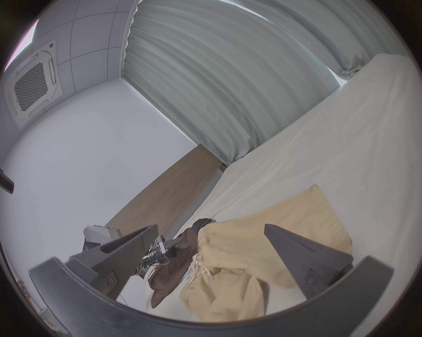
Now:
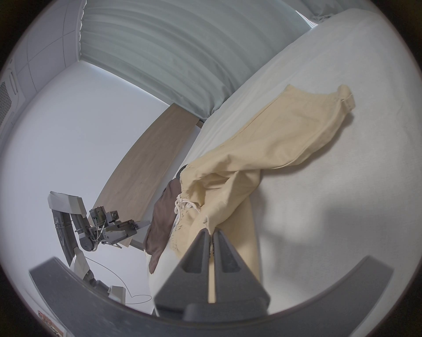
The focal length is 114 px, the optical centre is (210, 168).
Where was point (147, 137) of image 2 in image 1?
[170, 174]
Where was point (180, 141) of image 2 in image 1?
[201, 183]
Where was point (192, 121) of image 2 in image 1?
[215, 165]
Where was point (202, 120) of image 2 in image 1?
[225, 165]
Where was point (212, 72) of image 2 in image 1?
[241, 123]
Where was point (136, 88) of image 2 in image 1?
[169, 121]
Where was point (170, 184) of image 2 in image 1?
[186, 233]
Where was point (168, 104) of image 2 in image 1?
[195, 144]
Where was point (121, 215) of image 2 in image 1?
hidden
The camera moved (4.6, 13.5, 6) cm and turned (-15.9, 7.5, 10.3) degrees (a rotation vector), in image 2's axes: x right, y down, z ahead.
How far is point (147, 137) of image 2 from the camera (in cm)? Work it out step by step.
In image 1: (170, 174)
Lens distortion: too large to triangulate
Depth by eye ≈ 99.3 cm
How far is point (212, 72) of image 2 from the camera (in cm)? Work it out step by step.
In image 1: (241, 123)
Lens distortion: too large to triangulate
Depth by eye ≈ 84.9 cm
